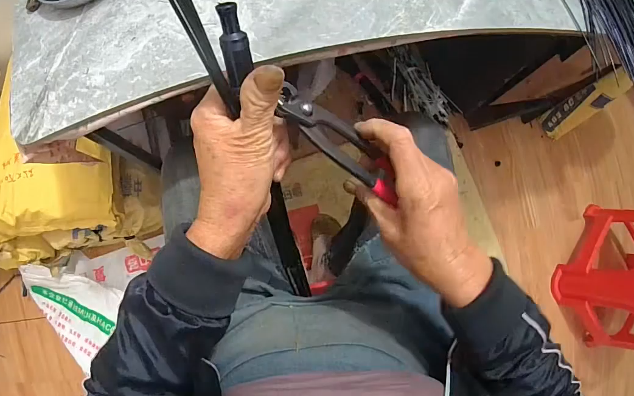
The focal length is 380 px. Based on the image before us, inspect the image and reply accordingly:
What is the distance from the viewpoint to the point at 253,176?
243mm

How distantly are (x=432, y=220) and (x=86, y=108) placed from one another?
0.34 m

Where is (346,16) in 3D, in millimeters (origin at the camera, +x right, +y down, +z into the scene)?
(40, -185, 352)

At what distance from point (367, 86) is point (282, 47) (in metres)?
0.88

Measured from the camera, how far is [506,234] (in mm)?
1181

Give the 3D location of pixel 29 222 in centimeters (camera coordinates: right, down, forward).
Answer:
(-71.5, 4.2, 74.0)

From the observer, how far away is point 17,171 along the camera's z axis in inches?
28.12

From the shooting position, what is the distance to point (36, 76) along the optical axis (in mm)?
329

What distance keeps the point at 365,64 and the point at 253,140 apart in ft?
3.42

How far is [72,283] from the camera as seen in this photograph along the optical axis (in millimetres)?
973

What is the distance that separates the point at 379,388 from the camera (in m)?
0.25

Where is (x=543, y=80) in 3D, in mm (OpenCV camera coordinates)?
(845, -438, 1131)

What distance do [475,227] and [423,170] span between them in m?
1.00

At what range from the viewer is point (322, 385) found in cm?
26.0

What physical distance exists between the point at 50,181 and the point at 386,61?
1054 millimetres

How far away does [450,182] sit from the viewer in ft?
0.92

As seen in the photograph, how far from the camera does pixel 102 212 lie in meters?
0.75

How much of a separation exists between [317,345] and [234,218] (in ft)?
0.54
